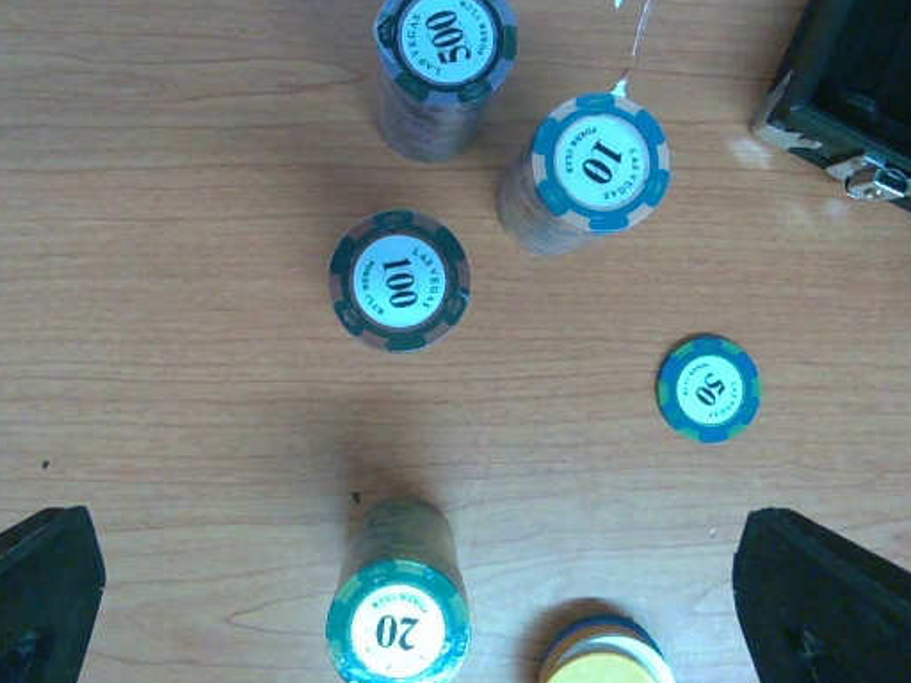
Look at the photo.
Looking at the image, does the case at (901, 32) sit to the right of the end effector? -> Yes.
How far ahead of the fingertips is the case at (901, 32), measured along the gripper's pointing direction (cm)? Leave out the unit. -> 18.8
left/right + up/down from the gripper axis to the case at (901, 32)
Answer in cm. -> right by 16.9, then up by 5.5
